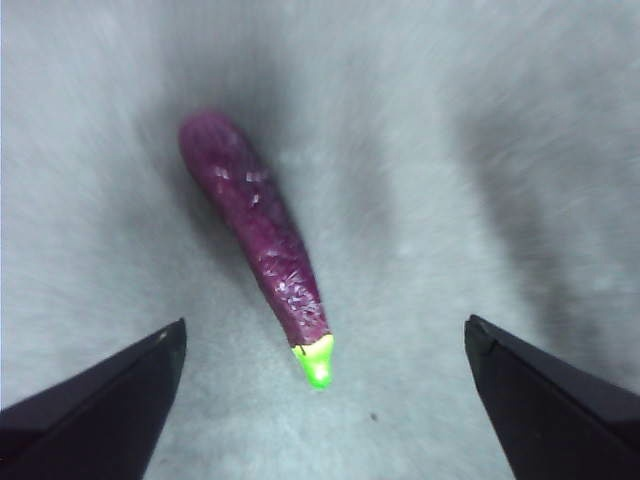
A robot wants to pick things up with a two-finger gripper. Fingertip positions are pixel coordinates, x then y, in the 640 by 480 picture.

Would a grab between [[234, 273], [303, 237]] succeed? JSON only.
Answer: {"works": true}

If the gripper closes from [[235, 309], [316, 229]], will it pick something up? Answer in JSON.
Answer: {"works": true}

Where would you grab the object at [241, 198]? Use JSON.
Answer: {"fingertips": [[226, 271], [305, 228]]}

